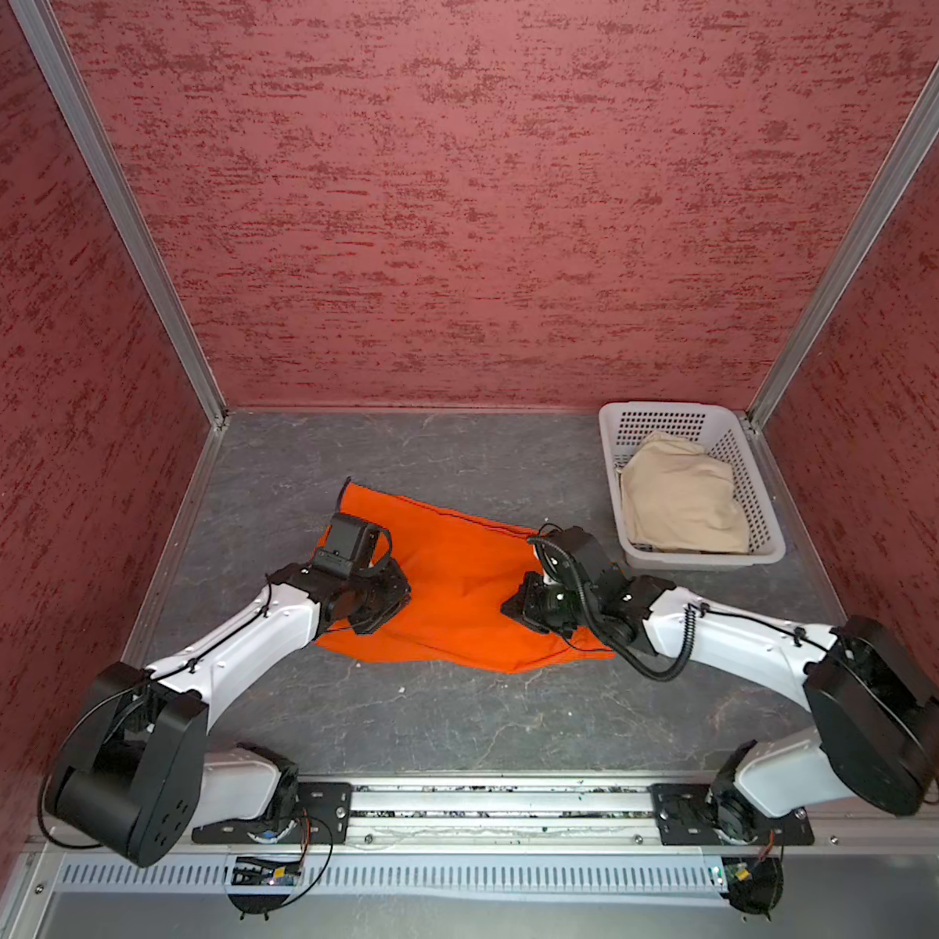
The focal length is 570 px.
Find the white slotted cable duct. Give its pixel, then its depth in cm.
(191, 874), 71.4 cm
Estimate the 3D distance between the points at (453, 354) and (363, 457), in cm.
27.9
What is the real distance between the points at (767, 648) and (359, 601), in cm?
46.1
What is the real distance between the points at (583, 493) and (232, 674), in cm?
76.6
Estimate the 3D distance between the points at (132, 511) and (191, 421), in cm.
28.6
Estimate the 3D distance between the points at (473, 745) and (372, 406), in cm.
74.1
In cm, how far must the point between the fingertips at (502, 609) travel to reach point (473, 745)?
19.5
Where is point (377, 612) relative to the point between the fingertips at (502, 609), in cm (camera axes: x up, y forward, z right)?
1.7, -8.6, -17.8
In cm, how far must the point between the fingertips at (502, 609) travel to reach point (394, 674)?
20.0
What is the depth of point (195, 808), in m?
0.463
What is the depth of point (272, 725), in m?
0.824
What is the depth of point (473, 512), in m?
1.069
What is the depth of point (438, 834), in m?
0.739
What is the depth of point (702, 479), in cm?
104.0
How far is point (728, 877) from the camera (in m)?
0.723
